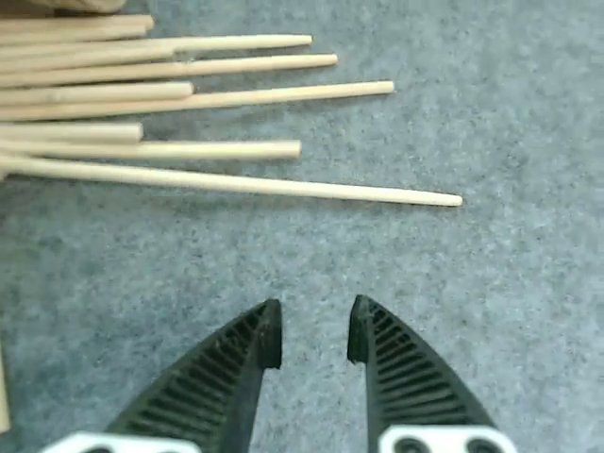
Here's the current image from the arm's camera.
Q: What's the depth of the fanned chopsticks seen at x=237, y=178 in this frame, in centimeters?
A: Depth: 16.7 centimeters.
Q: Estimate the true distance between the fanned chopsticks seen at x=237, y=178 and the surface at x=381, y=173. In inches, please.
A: About 2.5 inches apart.
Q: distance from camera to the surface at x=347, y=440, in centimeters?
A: Roughly 14.8 centimeters.
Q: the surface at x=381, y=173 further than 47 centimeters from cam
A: no
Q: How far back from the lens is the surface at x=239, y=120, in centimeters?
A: Maybe 18.4 centimeters.
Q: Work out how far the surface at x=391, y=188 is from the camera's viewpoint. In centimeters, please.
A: 18.5 centimeters or so.
